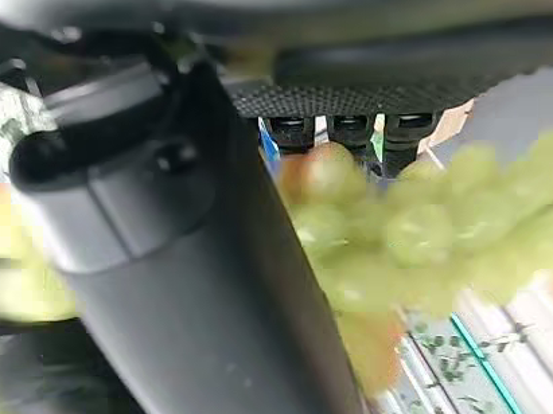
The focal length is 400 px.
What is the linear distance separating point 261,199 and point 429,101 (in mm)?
43

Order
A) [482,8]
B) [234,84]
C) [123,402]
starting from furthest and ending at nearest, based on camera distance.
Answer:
[123,402], [234,84], [482,8]

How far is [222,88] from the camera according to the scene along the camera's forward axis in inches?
2.61

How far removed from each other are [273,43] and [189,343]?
5.1cm

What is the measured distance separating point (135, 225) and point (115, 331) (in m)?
0.026

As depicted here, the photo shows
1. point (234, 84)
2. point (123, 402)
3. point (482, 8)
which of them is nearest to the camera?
point (482, 8)

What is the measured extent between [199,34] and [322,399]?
0.078 meters

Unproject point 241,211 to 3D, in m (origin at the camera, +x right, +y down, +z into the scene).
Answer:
(-0.005, 0.001, 0.063)

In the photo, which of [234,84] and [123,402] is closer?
[234,84]

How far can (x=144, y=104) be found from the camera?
58 mm

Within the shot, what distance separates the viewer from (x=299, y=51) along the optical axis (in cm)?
6.3

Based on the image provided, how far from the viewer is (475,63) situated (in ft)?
0.208

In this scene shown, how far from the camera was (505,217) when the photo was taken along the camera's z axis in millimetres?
129

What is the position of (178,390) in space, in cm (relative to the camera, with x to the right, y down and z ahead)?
(-2.0, 3.7, 7.9)

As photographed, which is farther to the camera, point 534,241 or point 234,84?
point 534,241

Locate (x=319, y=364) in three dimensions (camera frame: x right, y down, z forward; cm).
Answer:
(0.9, 3.4, 8.5)

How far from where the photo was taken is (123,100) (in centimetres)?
5.9

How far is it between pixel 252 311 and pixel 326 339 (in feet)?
0.083

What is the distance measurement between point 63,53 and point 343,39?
0.039 meters

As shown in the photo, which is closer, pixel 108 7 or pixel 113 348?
pixel 108 7

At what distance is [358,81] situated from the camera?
0.239ft

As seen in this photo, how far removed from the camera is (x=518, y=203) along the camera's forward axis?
0.426ft

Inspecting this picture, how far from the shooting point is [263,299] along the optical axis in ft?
0.221
